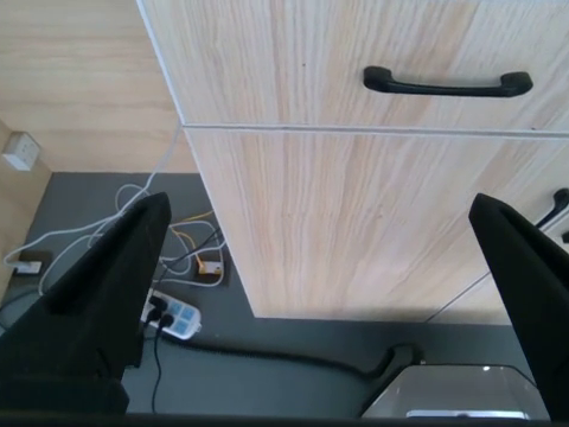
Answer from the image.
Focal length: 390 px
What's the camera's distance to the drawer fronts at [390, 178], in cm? That's 44.1 centimetres.
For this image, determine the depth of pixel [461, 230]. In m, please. I'd say 0.546 metres.
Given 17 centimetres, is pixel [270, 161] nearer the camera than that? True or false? False.
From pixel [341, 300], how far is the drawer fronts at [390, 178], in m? 0.462 metres or so.
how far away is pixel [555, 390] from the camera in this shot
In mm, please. Looks like 91 millimetres.
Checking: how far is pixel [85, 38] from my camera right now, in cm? 84.0 centimetres.
